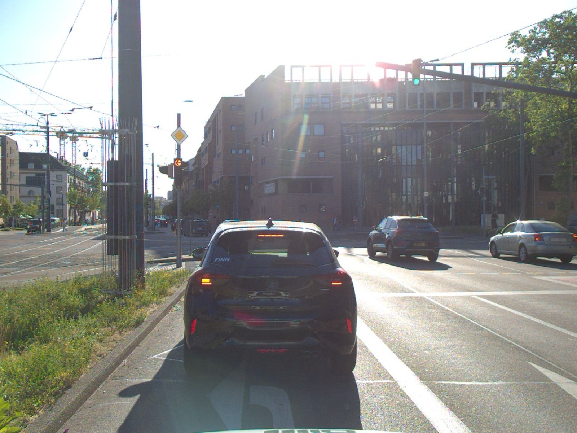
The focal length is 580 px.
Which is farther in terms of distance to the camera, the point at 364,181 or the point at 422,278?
the point at 364,181

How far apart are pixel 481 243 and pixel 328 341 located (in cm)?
2966

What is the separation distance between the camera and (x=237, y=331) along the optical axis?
5.22 m

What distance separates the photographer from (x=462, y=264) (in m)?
19.3

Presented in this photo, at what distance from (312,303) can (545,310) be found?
620 centimetres

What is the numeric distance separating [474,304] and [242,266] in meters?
6.26

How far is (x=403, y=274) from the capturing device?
15.8 meters

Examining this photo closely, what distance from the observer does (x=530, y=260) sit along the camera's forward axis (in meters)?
21.2

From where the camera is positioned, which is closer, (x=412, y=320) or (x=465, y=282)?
(x=412, y=320)

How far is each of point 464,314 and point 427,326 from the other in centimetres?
140

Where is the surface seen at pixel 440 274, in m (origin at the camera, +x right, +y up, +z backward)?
(4.10, -1.50, -15.76)

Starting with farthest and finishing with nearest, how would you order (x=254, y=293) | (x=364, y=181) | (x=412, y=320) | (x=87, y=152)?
(x=364, y=181), (x=87, y=152), (x=412, y=320), (x=254, y=293)

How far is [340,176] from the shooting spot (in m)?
74.8

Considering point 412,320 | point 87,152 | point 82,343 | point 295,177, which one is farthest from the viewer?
point 295,177

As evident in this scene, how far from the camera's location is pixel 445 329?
8.05 metres

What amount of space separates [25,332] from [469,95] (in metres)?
75.8

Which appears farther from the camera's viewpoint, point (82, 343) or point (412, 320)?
point (412, 320)

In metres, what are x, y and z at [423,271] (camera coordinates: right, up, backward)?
(3.86, -1.50, -16.79)

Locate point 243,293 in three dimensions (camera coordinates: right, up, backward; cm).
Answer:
(-41, -66, -528)

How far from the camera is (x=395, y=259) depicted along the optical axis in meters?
20.6

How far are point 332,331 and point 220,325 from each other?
1.03m

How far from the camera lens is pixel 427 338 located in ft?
24.8

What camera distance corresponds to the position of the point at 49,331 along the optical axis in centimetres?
700
